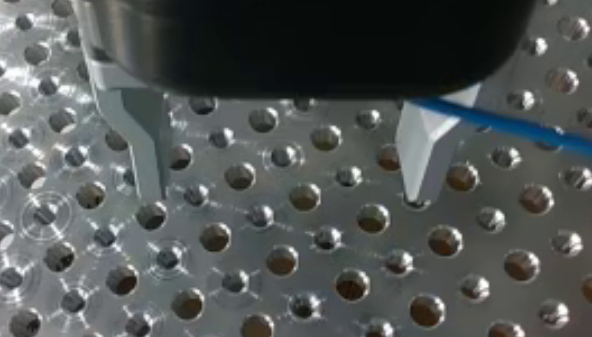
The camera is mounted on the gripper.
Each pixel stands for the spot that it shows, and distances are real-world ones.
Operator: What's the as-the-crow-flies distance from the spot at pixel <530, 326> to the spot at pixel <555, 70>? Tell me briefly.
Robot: Best guess: 3.1 inches.
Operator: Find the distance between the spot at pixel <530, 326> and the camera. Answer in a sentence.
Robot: The depth is 7.3 inches.
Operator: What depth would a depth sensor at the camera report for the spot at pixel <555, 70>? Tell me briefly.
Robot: Somewhere near 8.5 inches.
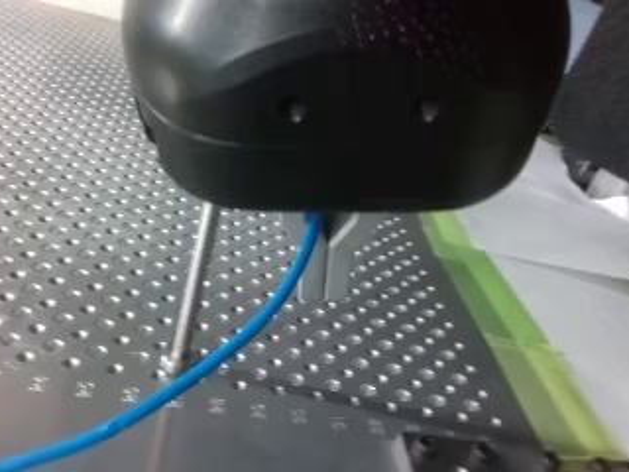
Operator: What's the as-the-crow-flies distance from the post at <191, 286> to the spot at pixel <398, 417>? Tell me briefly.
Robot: Best guess: 5.0 inches.
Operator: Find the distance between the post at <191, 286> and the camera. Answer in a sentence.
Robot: The depth is 10.5 inches.
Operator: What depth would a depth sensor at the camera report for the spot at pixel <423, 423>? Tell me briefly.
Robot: Somewhere near 12.1 inches.
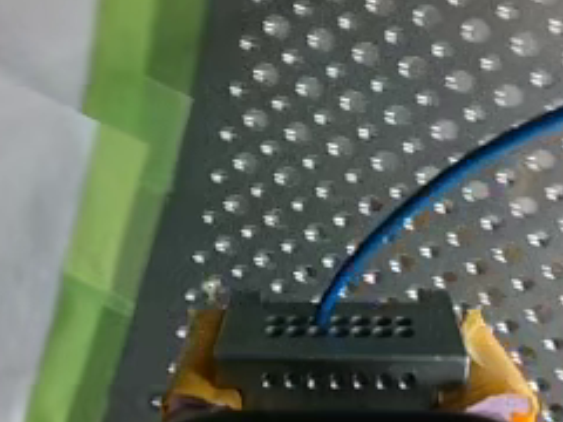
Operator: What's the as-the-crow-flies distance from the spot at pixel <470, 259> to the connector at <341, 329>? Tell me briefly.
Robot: Best guess: 7.1 inches.
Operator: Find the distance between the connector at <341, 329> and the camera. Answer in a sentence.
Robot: The depth is 5.1 inches.
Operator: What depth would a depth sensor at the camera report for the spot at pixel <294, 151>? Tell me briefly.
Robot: Somewhere near 12.2 inches.
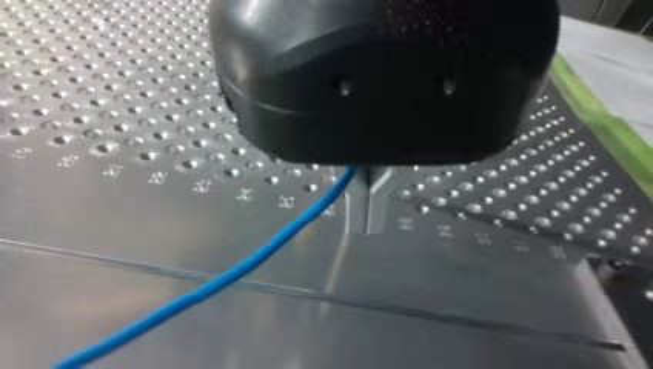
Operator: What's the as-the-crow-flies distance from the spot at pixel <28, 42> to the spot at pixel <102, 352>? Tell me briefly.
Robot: Best guess: 9.5 inches.
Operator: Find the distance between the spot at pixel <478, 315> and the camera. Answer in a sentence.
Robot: The depth is 7.6 inches.
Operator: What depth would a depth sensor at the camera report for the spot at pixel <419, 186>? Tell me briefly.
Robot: Somewhere near 10.3 inches.
